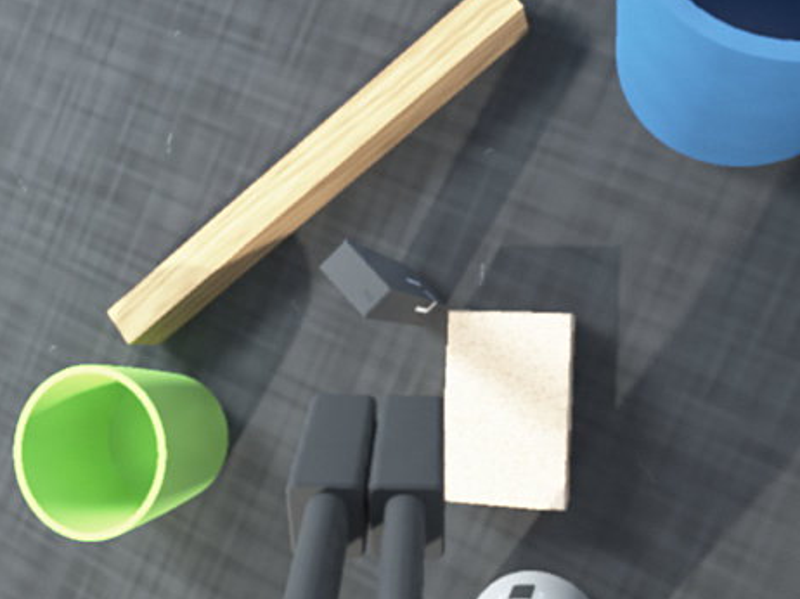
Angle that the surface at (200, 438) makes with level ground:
85°
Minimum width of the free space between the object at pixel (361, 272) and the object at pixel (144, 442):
3.4 inches
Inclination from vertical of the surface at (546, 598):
0°
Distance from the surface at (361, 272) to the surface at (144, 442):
6.0 inches
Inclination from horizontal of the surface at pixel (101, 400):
84°
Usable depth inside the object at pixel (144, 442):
1.8 inches
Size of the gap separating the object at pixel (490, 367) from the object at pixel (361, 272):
0.3 inches
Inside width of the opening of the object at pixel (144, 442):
2.3 inches
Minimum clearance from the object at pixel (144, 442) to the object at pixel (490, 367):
3.8 inches
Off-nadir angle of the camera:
16°
